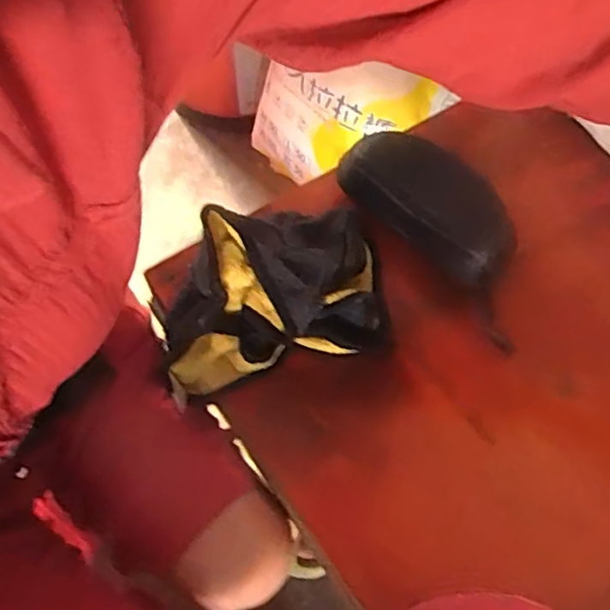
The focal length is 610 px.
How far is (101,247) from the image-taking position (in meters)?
0.297

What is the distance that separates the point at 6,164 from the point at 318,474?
1.130 ft

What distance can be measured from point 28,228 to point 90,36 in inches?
3.70

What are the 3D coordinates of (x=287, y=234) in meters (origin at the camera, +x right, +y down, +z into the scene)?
(-0.013, -0.053, 0.457)

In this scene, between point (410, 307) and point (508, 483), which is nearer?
point (508, 483)

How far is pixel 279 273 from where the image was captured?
0.430 metres

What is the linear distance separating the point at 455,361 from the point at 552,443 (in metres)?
0.090

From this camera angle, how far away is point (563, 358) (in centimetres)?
47.7

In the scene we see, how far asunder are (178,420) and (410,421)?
0.174 meters

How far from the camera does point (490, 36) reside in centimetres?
27.1

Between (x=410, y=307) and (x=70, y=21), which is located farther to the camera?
(x=410, y=307)

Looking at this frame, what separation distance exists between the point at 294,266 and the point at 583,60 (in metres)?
0.224

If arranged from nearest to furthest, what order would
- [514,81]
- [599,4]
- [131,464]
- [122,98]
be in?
[122,98], [599,4], [514,81], [131,464]

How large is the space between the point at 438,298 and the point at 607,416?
5.94 inches

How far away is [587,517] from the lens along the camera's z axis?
0.426 metres

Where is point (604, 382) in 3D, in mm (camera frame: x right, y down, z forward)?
(228, 59, 468)

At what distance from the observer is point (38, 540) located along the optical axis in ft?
1.444

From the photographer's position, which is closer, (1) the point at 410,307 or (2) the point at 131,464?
(2) the point at 131,464

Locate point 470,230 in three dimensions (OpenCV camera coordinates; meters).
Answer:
(0.127, -0.057, 0.471)

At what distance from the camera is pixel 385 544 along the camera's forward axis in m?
0.413

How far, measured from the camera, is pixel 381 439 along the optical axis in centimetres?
44.8

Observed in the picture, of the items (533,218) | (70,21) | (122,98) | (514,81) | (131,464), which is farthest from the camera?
(533,218)

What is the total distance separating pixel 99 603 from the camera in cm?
41.0
